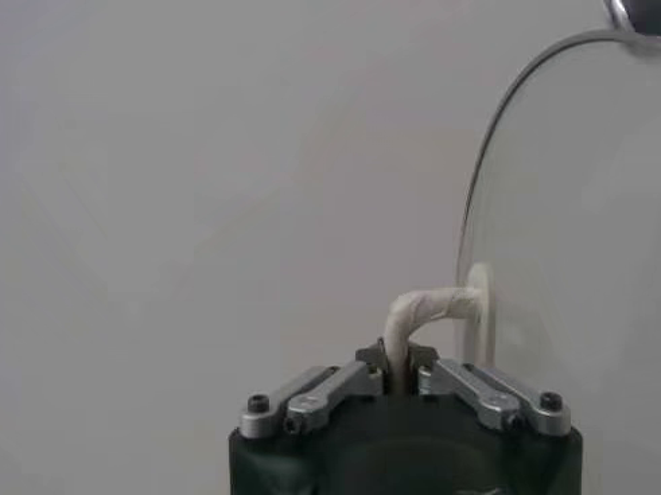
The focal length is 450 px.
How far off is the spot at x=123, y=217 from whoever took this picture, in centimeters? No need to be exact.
63 cm

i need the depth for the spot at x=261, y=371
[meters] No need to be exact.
0.60 m

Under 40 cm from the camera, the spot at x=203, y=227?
no

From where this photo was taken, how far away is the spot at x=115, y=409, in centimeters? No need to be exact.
63 cm

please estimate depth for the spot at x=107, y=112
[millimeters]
641 mm

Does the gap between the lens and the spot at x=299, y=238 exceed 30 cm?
yes

